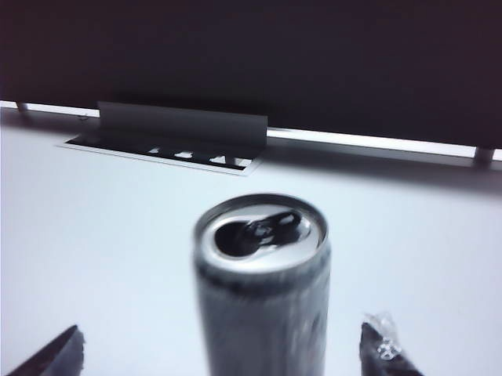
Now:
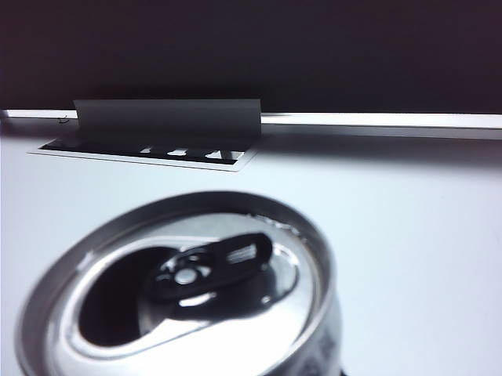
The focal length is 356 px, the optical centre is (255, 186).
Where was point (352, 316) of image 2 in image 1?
[337, 287]
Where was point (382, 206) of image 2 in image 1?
[363, 211]
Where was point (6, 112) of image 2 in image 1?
[26, 105]
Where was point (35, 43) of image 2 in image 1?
[65, 47]
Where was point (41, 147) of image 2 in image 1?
[66, 142]
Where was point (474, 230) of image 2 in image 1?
[430, 234]
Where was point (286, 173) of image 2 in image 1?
[287, 180]
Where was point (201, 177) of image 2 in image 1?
[215, 178]
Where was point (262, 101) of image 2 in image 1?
[268, 118]
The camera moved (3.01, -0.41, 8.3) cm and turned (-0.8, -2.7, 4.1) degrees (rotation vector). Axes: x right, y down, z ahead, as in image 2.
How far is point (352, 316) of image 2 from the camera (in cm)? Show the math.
Match in image 1: (337, 287)
Lens distortion: small
Corrected for the turn = (337, 287) rotated by (0.8, 2.7, -4.1) degrees = (361, 276)
Shift in y = 276 - 316 = -40 px
Pixels from centre = 276 - 186 = 90 px
Depth = (focal length * move down - pixels from centre * move ahead) / shift = (356 * (-0.41) - 90 * 8.3) / (-40) = (-145.96 - 747) / (-40) = -892.96 / (-40) = 22.3 cm
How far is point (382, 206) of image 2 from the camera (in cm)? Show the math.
Match in image 1: (363, 211)
Lens distortion: small
Corrected for the turn = (363, 211) rotated by (0.8, 2.7, -4.1) degrees = (383, 198)
Shift in y = 198 - 206 = -8 px, too small to triangulate
Estimated depth: about 32.1 cm
